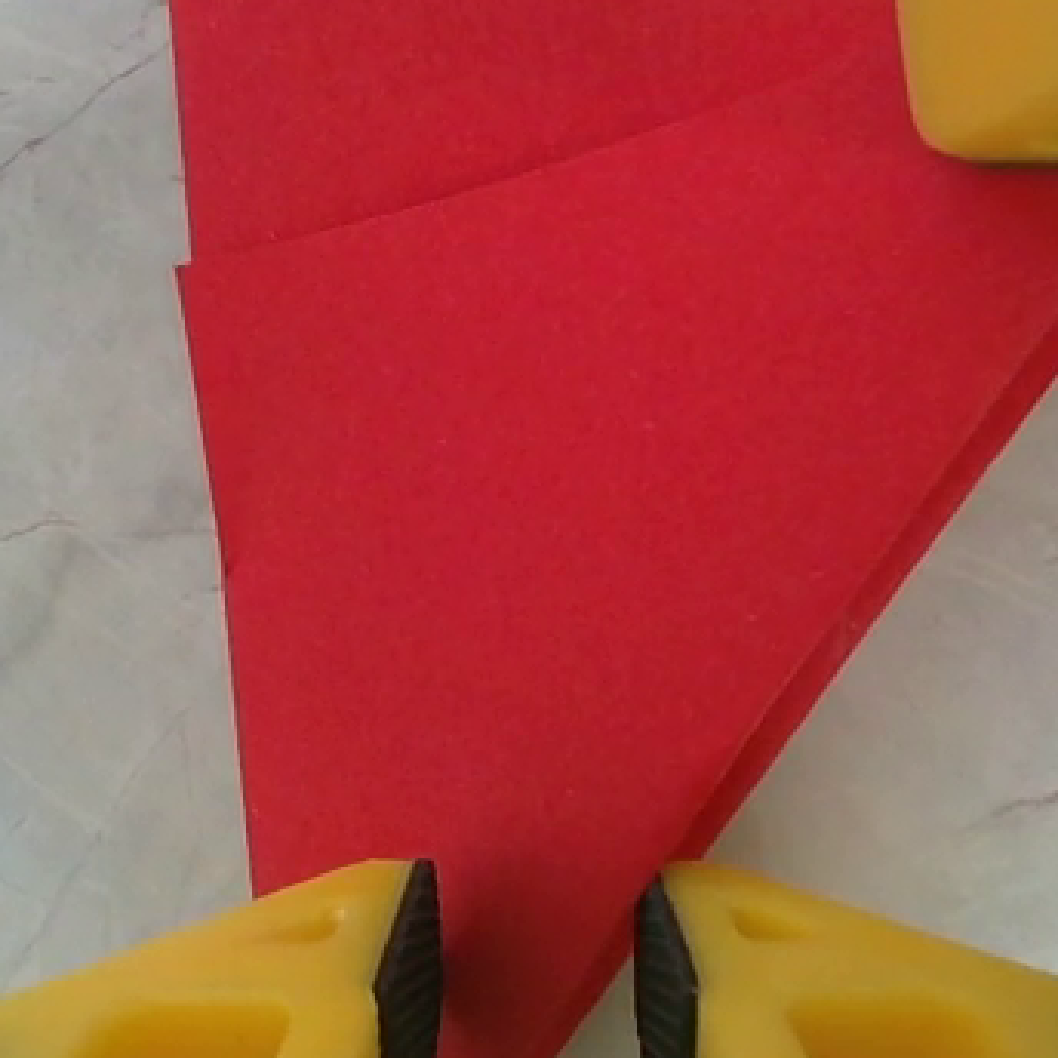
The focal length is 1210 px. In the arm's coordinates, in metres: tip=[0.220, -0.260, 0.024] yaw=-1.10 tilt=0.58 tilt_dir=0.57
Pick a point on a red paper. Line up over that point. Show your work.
Red paper: at (613, 349)
Where the gripper would land: (541, 898)
Error right in the picture: about 0.007 m
Error up in the picture: about 0.046 m
Picture right, in the arm's axes = (cos(yaw), sin(yaw)) = (cos(-1.10), sin(-1.10)) = (0.454, -0.891)
Picture up, in the arm's axes = (-sin(yaw), cos(yaw)) = (0.891, 0.454)
Move = error right * picture right + error up * picture up = 0.007 * (0.454, -0.891) + 0.046 * (0.891, 0.454) = (0.044, 0.015) m
Goal = tip + move = (0.220, -0.260) + (0.044, 0.015) = (0.264, -0.245) m
Distance to move = sqrt(0.044^2 + 0.015^2) = 0.046 m
Lined up before the move (within 0.02 m)? 0.046 >= 0.02, so no
